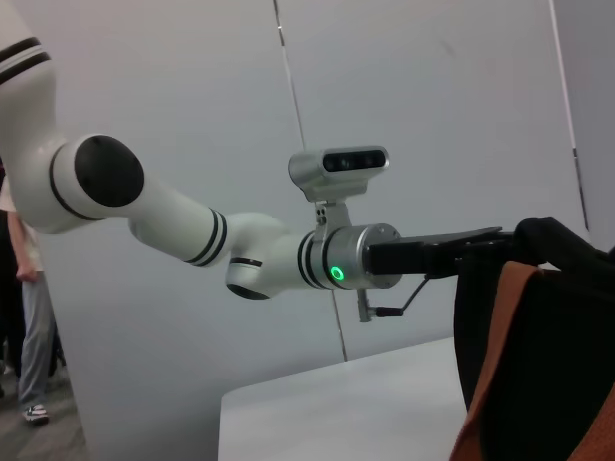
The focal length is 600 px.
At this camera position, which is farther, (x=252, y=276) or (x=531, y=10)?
(x=531, y=10)

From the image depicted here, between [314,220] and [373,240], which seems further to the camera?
[314,220]

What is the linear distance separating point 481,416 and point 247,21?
66.1cm

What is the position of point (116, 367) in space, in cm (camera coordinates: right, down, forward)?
(-27.1, 19.4, 86.4)

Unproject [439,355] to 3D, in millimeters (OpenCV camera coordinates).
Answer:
(186, 177, 855)

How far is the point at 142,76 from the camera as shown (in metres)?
0.85

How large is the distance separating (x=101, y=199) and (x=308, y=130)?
448mm

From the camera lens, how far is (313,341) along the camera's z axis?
0.91m

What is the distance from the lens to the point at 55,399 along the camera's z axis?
3.02 m

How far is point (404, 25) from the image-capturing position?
0.90 meters

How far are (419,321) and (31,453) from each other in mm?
2069

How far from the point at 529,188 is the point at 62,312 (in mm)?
715

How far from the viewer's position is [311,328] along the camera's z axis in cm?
90.6

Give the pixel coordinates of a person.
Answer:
(19, 325)

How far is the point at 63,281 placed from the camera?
0.85 meters

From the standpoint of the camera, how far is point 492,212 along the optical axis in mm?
939

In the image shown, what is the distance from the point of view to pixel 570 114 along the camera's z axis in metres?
0.95

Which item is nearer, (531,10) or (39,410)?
(531,10)
